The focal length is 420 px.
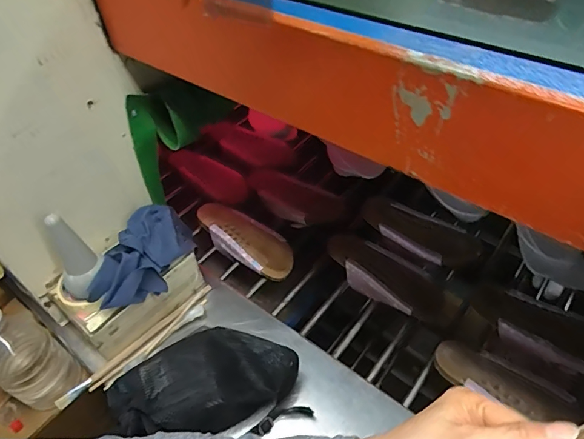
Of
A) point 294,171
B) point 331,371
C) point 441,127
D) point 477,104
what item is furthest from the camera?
point 294,171

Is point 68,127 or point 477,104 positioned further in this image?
point 68,127

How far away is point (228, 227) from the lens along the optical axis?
830 mm

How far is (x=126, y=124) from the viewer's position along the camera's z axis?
63.1 centimetres

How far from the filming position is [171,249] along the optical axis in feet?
2.175

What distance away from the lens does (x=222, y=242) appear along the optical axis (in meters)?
0.822

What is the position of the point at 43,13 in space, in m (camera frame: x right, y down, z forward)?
(-0.282, -0.234, 0.479)

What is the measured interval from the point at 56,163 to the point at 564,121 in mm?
581

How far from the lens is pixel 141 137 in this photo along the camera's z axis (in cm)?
65.2

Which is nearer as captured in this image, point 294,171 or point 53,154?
point 53,154

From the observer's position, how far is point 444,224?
2.708ft

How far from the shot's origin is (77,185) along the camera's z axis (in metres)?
0.611

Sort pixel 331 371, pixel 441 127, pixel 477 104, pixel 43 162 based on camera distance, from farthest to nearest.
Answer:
pixel 331 371 → pixel 43 162 → pixel 441 127 → pixel 477 104

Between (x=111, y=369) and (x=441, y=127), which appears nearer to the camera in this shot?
(x=441, y=127)

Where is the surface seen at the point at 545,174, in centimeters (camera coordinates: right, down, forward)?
(16.8, -3.0, 27.9)

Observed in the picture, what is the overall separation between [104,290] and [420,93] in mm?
501

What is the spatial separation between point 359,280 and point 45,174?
1.711ft

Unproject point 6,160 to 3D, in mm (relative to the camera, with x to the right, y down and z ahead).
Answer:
(-353, -72, 521)

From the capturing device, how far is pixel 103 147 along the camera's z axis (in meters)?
0.615

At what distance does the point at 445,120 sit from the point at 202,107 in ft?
1.355

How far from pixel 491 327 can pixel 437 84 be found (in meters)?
0.563

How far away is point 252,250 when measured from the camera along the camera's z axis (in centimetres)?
80.2

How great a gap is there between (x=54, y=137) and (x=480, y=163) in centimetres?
51.8
